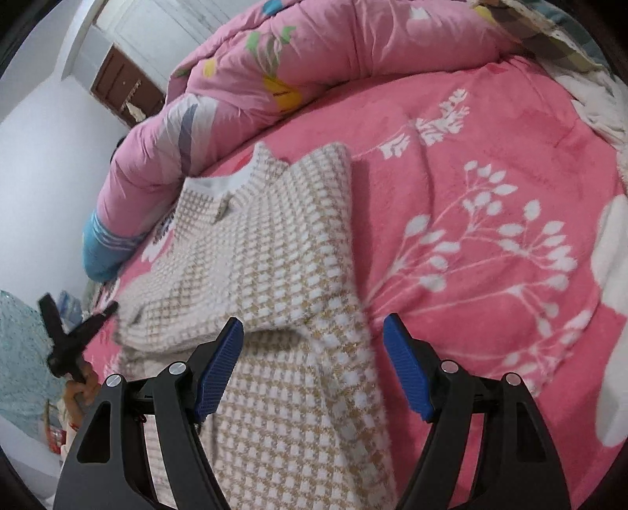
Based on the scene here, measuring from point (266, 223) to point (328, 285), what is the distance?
105 mm

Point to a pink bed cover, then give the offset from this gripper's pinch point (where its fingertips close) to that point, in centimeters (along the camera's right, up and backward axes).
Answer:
[491,196], offset (13.9, 8.5, -1.5)

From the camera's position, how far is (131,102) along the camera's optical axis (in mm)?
1669

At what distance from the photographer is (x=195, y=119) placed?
40.9cm

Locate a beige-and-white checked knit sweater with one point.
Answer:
(275, 235)

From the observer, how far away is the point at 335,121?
13.00 inches

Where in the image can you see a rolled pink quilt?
(314,59)

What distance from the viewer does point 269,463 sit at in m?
0.12

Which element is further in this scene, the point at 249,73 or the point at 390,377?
the point at 249,73

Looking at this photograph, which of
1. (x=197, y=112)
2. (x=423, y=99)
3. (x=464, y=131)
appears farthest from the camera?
(x=197, y=112)

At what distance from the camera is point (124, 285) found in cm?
56.4

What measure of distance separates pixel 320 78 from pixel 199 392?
0.49m

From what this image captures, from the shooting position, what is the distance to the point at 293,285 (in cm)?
16.7

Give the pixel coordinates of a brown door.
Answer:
[118,86]

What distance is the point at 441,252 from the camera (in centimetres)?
14.4

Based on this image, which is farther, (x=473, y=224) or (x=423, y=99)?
(x=423, y=99)

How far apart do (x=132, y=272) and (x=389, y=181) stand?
2.262 ft

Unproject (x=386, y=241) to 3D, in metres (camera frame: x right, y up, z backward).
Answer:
(0.057, 0.014, -0.176)

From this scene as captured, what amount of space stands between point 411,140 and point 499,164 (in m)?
0.10

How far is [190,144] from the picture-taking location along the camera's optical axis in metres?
0.46

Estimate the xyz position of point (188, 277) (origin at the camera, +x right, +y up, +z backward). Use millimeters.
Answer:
(-138, -21, -249)
